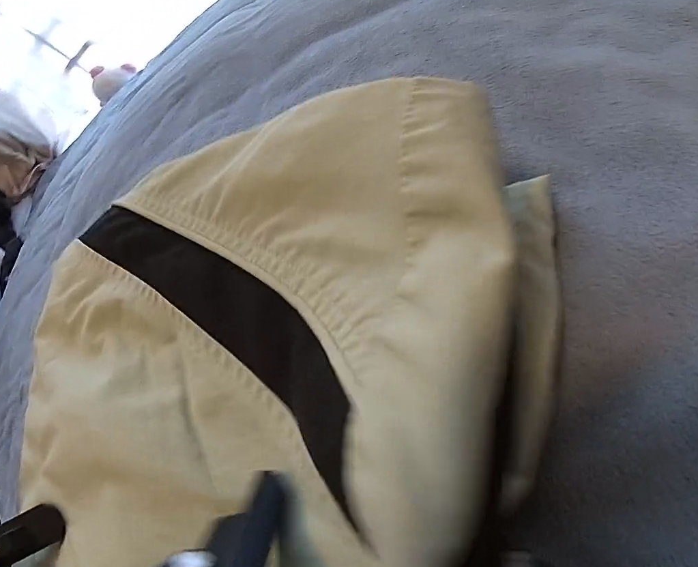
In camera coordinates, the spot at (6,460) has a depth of 351 millimeters.
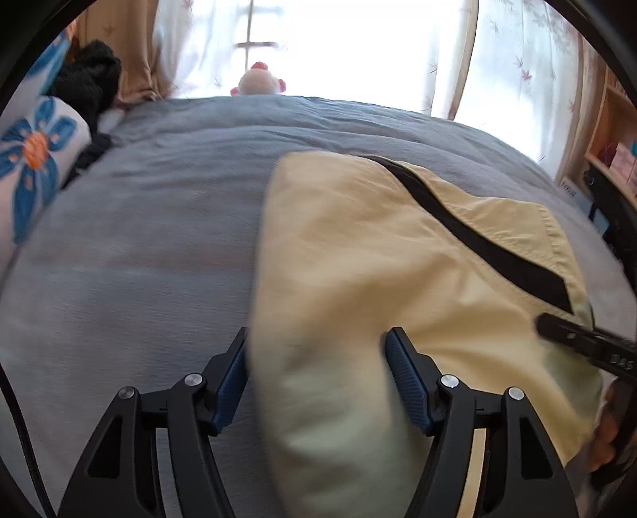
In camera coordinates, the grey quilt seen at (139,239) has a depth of 174 millimeters.
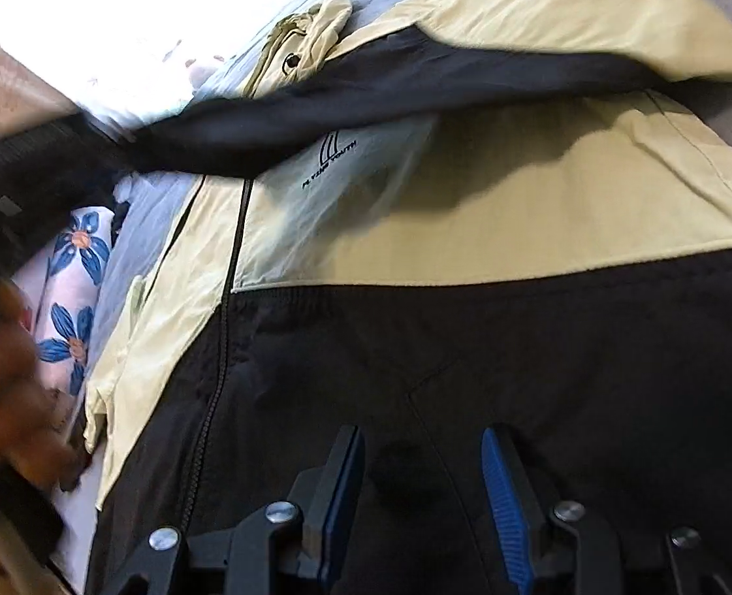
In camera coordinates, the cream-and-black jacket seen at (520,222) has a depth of 133 millimeters.
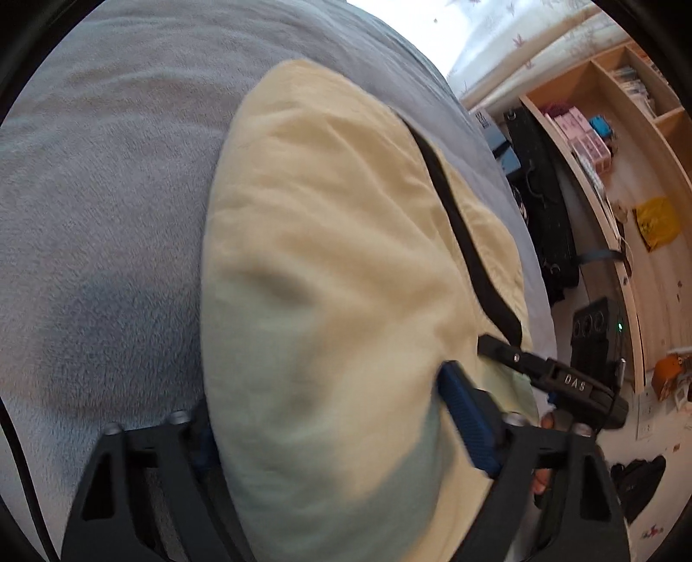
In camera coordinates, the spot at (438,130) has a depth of 339 millimeters.
